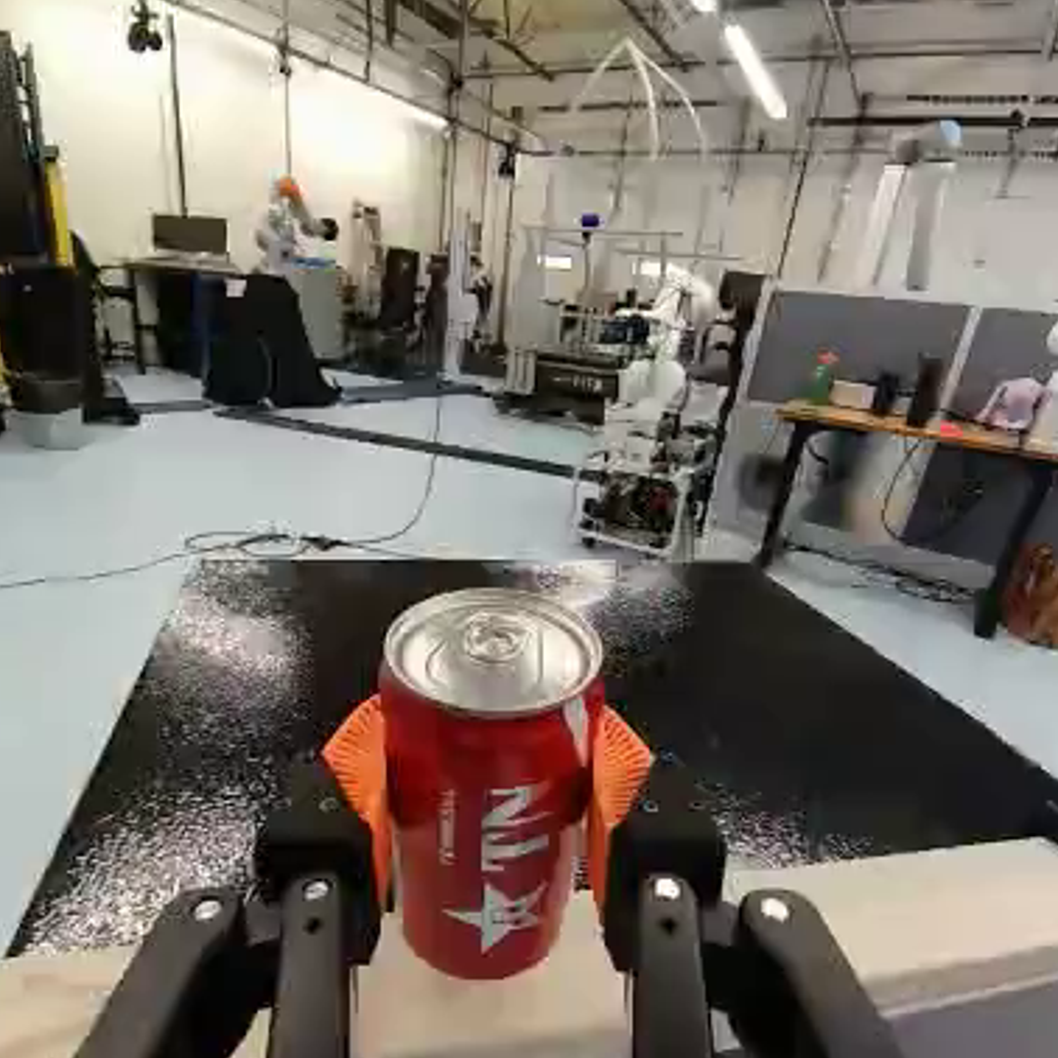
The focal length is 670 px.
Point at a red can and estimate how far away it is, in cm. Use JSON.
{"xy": [491, 670], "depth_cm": 17.6}
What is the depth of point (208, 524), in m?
2.888
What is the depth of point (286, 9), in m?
6.150
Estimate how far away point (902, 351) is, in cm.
286.7
